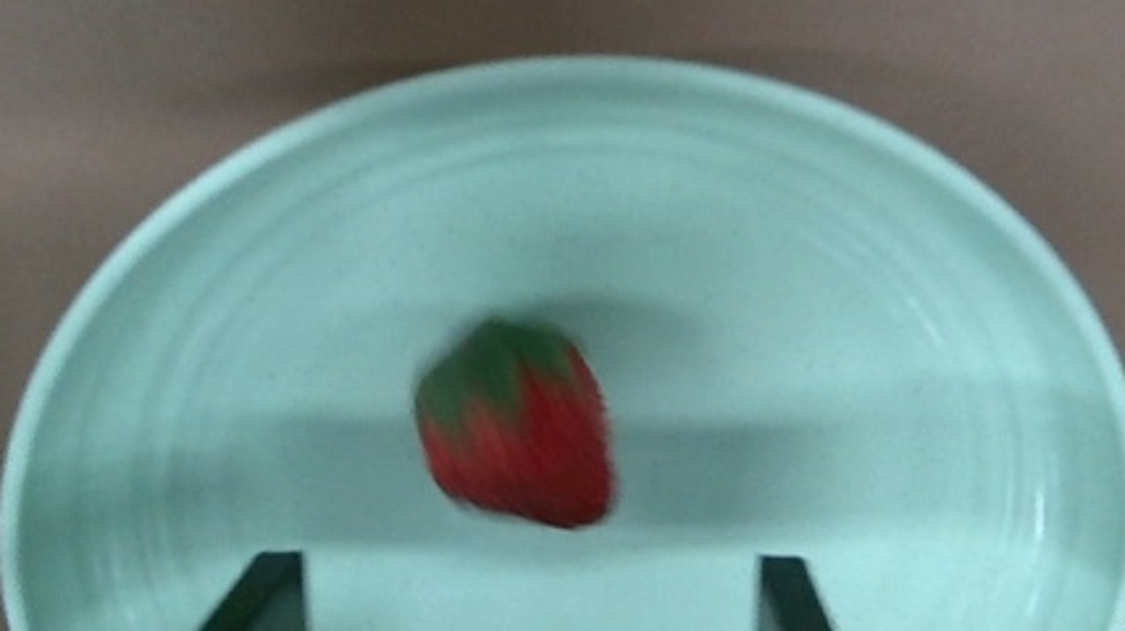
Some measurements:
From this vantage point, how far off is the plate at x=858, y=372? -> Roughly 18.7 cm.
width of the strawberry at x=513, y=424? -> Probably around 3.0 cm.
What's the distance from my viewpoint to the strawberry at x=513, y=424? -> The depth is 15.9 cm.
